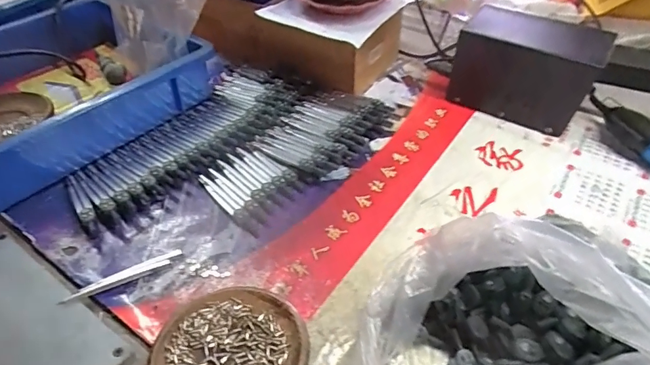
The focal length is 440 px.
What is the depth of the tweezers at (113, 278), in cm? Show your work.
Edges: (57, 303), (182, 253)
Actual span across the line of sight ≈ 12.0 cm
Span in the image = √((182 - 57)² + (303 - 253)²) = 135 px
Depth = focal length × actual span / span in the image = 440 × 12.0 / 135 = 39.1 cm
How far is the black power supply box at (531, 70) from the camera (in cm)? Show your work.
Edges: (457, 42), (592, 87)
Actual span across the line of sight ≈ 17.9 cm
Span in the image = √((592 - 457)² + (87 - 42)²) = 142 px
Depth = focal length × actual span / span in the image = 440 × 17.9 / 142 = 55.5 cm
